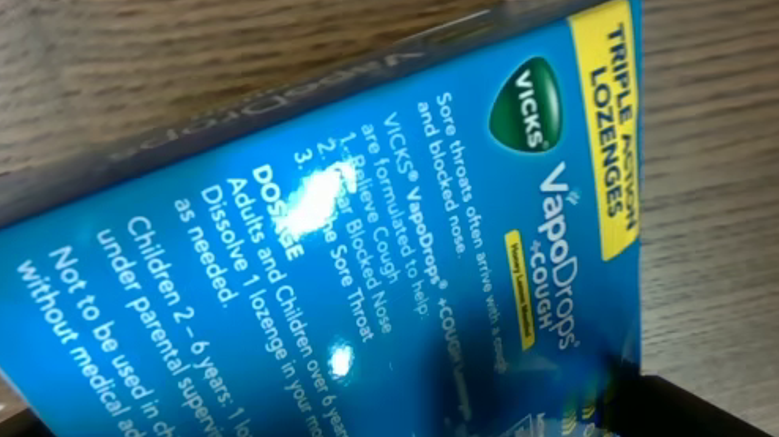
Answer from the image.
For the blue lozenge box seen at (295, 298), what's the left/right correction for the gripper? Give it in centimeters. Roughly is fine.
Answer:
left by 1
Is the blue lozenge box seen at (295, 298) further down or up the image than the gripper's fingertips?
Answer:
up
